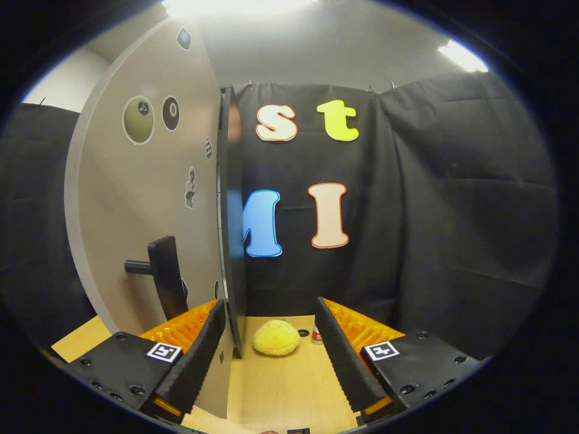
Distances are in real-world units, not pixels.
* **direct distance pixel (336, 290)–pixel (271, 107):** 104 cm
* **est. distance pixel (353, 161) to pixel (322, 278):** 62 cm
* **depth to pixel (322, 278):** 84 cm
